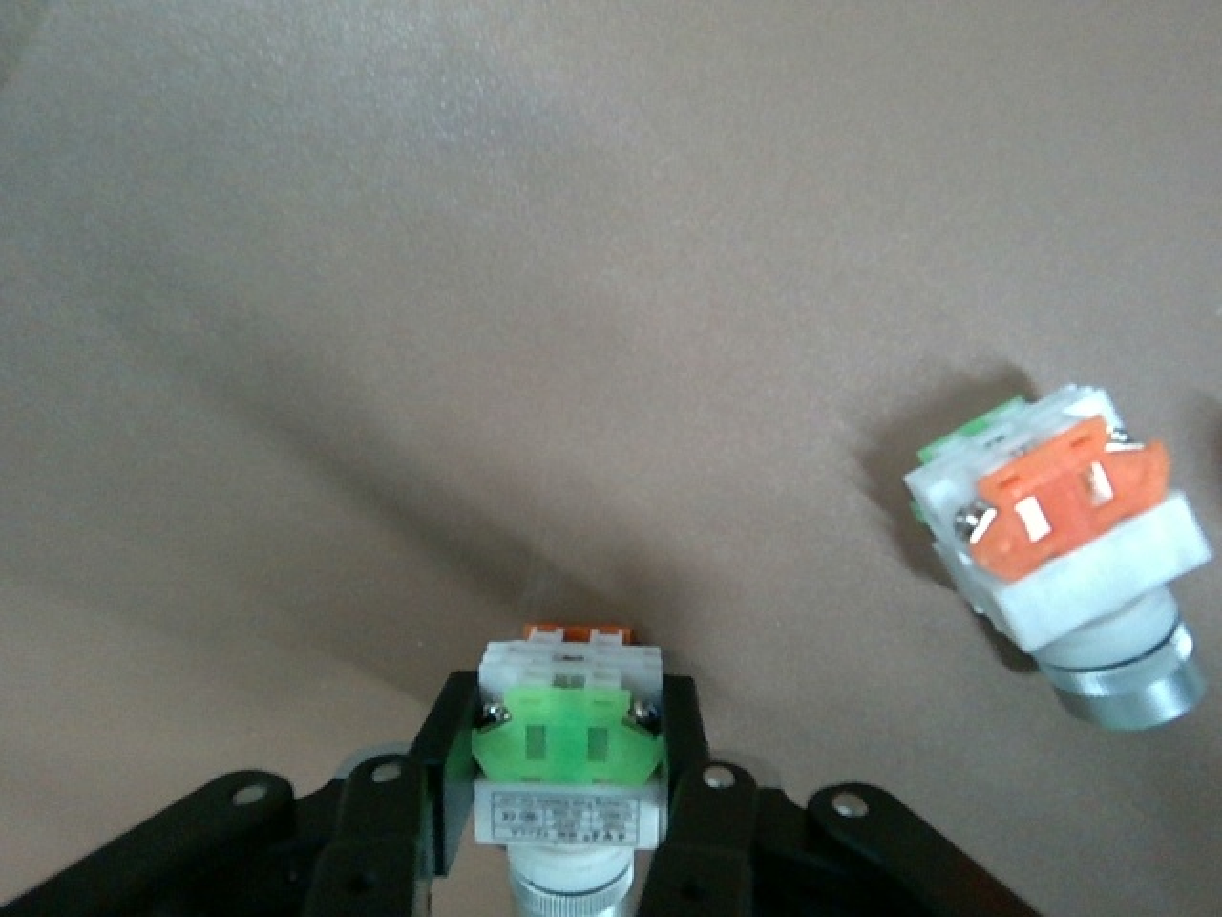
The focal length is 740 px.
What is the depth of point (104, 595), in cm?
16.6
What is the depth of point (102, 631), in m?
0.17
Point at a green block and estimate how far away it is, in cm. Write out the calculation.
Pixel: (562, 734)
Endpoints: (474, 733), (659, 738)
Size in the image = √((659 - 474)² + (738 - 733)²) = 185 px
True size ≈ 3.5 cm
Depth = focal length · true size / size in the image = 740 · 3.5 / 185 = 14.0 cm
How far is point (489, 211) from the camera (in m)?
0.15
